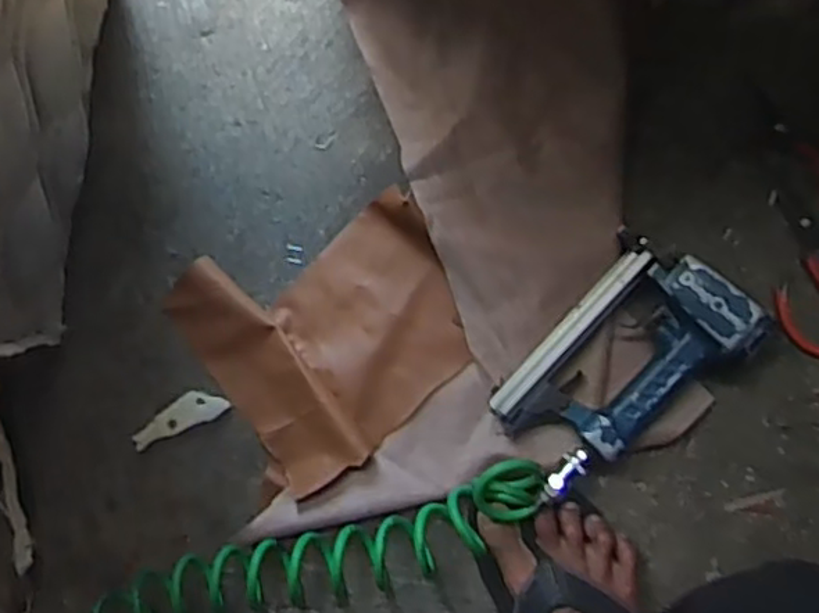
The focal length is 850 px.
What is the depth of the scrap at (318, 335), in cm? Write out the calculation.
Opposite edges: (219, 386), (438, 257)
True size: about 21.8 cm
Size in pixels = sqrt((438 - 219)^2 + (386 - 257)^2) = 254 px
Distance = focal length * true size / size in pixels = 850 * 21.8 / 254 = 73.0 cm
